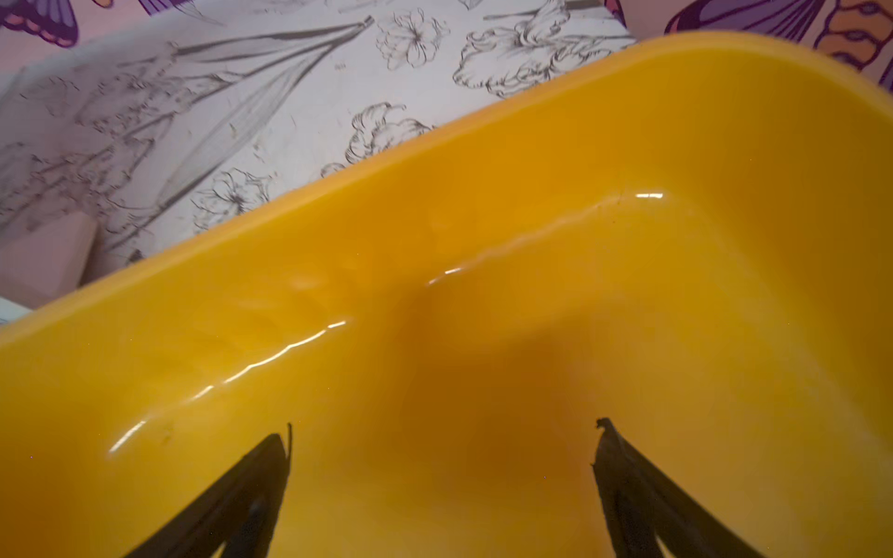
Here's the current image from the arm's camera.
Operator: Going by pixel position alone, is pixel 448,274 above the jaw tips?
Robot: yes
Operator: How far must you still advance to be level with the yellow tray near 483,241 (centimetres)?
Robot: about 8.8 cm
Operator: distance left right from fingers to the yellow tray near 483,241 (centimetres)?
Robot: 2.2 cm to the right
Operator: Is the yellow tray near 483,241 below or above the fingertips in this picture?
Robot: above
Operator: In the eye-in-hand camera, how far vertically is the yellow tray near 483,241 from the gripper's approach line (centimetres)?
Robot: 3.0 cm up
